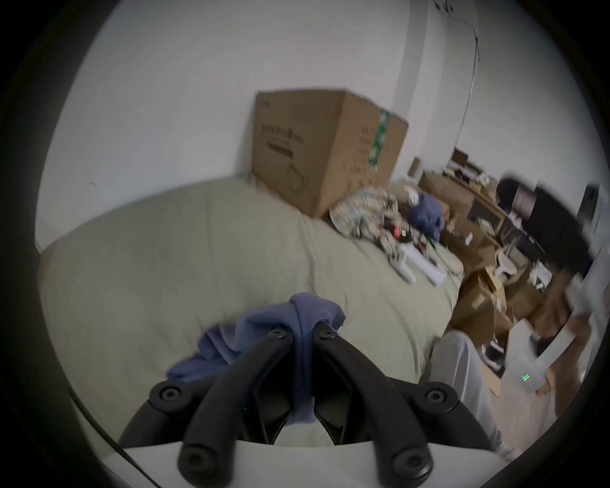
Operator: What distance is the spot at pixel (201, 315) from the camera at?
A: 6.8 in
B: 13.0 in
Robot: B
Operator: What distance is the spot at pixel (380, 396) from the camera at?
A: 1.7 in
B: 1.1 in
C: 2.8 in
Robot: A
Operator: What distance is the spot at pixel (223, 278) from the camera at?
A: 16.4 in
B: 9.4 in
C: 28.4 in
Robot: A
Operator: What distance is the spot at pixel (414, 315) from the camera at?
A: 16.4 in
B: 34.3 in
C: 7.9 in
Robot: A
